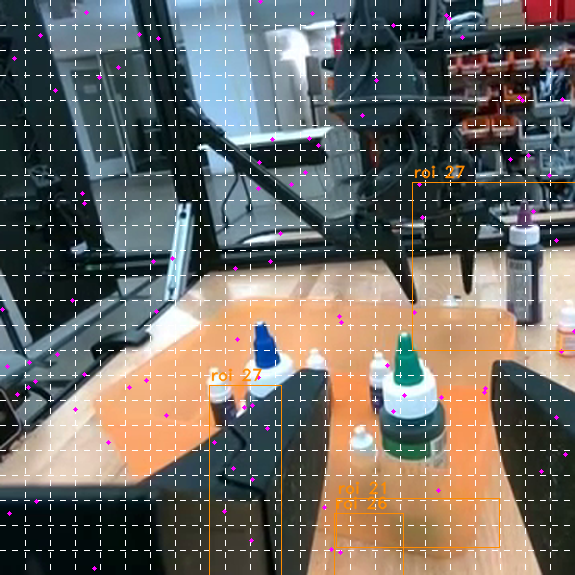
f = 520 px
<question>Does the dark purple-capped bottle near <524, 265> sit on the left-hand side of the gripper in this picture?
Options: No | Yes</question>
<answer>No</answer>
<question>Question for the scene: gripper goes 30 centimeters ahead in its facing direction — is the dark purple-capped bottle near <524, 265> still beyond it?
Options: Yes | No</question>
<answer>Yes</answer>
